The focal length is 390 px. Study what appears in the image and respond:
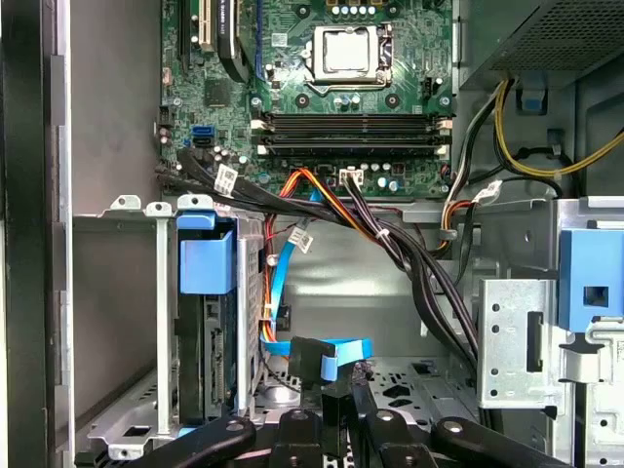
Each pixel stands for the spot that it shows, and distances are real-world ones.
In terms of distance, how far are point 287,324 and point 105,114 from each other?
0.20m

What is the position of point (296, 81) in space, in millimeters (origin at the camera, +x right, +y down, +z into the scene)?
(-13, -132, 322)

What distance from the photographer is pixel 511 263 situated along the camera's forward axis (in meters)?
0.22

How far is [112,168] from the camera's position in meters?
0.26

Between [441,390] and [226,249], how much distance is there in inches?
8.24

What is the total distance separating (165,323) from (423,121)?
0.809ft

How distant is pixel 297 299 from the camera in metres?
0.34

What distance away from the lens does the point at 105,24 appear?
0.25 metres

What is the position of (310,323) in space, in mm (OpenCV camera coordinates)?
(-1, 76, 344)

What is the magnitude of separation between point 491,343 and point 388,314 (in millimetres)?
166

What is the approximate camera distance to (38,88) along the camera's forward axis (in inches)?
6.66

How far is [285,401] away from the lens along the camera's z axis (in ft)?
0.85

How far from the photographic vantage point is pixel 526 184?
1.081 ft

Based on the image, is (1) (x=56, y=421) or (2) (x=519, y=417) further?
(2) (x=519, y=417)

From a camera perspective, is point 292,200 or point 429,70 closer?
point 292,200

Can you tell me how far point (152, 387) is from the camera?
0.840 ft
